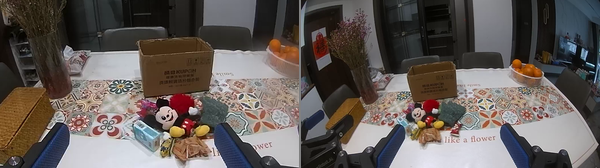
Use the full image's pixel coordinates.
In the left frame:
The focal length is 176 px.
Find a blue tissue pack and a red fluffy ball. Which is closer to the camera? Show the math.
Blue tissue pack: at (147, 135), depth ~ 38.7 cm
Red fluffy ball: at (182, 102), depth ~ 47.7 cm
Depths: 38.7 < 47.7
Closer to the camera: blue tissue pack
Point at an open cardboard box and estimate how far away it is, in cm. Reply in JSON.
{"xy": [175, 67], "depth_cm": 53.5}
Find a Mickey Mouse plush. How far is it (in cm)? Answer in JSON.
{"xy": [172, 118], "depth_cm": 43.6}
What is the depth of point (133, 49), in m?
0.975
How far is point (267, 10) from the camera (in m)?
2.539
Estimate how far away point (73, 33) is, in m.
1.953
